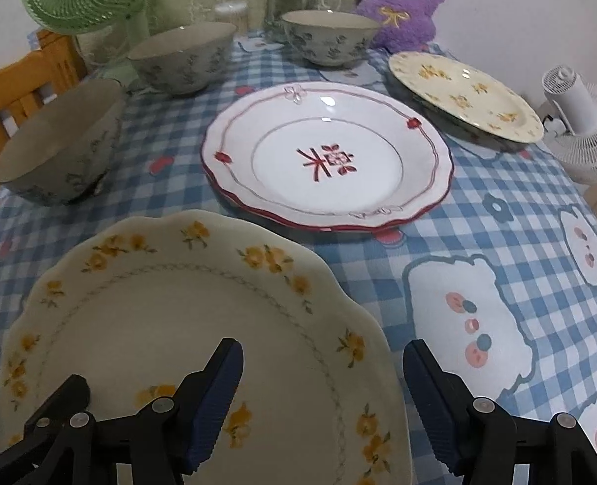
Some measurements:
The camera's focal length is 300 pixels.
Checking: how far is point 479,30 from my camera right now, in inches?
About 17.3 in

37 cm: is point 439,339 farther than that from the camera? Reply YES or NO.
NO

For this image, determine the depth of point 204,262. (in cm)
About 15.4 cm

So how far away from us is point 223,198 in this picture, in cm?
About 20.4 cm

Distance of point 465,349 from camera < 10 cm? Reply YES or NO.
NO

